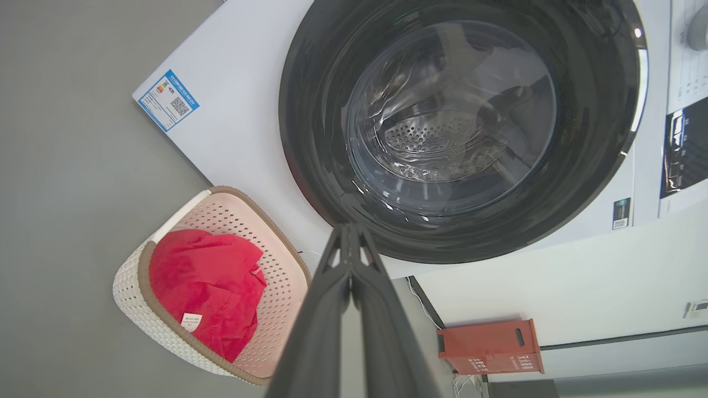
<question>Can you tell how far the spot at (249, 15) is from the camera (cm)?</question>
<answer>Approx. 36.2 cm.</answer>
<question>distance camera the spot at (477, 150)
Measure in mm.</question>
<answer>Approx. 443 mm.</answer>
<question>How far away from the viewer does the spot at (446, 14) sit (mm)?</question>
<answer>Approx. 317 mm.</answer>
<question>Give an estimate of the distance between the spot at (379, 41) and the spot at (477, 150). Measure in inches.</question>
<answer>Approx. 9.2 in.</answer>
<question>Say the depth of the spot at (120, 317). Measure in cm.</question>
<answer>Approx. 37.4 cm.</answer>
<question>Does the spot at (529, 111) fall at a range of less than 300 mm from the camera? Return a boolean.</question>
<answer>False</answer>
